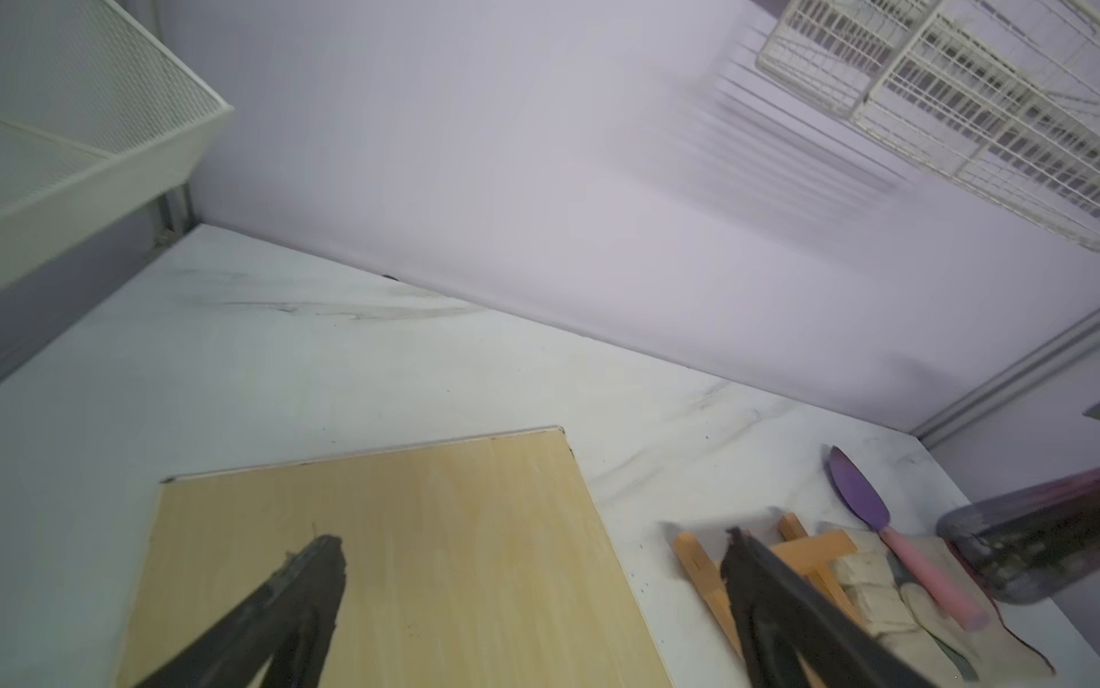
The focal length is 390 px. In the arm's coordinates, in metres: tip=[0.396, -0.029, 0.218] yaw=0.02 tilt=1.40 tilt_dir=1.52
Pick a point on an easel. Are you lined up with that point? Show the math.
Easel: pixel (818, 545)
Going straight down, the gripper lands: below the image
Gap right in the image ≈ 0.342 m
Gap up in the image ≈ 0.134 m
Image right, in the arm's axes = (cos(yaw), sin(yaw)) = (cos(0.02), sin(0.02)) = (1.000, 0.020)
Image up, in the arm's axes = (-sin(yaw), cos(yaw)) = (-0.020, 1.000)
Move = gap right · image right + gap up · image up = 0.342 · (1.000, 0.020) + 0.134 · (-0.020, 1.000) = (0.339, 0.141) m
New position = tip + move = (0.396, -0.029) + (0.339, 0.141) = (0.735, 0.112) m
Length of the move = √(0.339² + 0.141²) = 0.367 m
Lined up (within 0.02 m)? 0.367 ≥ 0.02, so no
